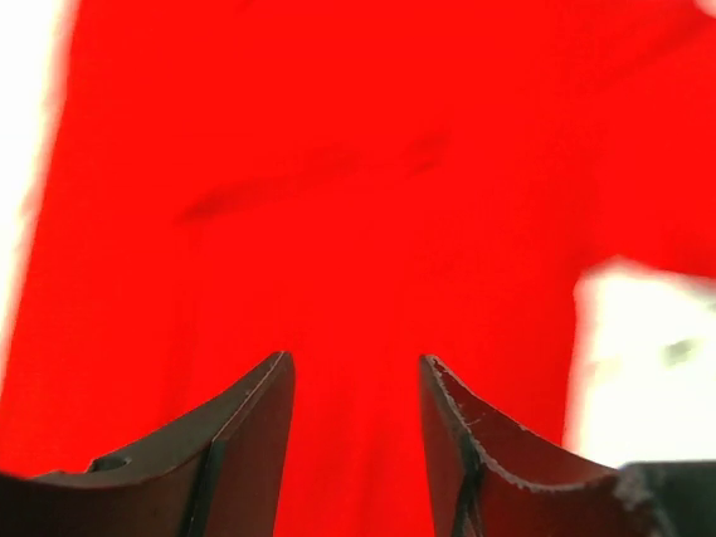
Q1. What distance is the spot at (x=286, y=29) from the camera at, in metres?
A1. 0.310 metres.

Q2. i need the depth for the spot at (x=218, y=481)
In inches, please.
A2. 3.0 inches.

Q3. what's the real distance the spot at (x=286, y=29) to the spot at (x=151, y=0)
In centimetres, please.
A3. 9.1 centimetres.

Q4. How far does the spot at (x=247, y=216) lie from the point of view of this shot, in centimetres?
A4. 29.9 centimetres.

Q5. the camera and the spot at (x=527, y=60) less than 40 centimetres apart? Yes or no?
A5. Yes.

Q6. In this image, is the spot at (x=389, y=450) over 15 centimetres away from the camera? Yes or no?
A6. Yes.

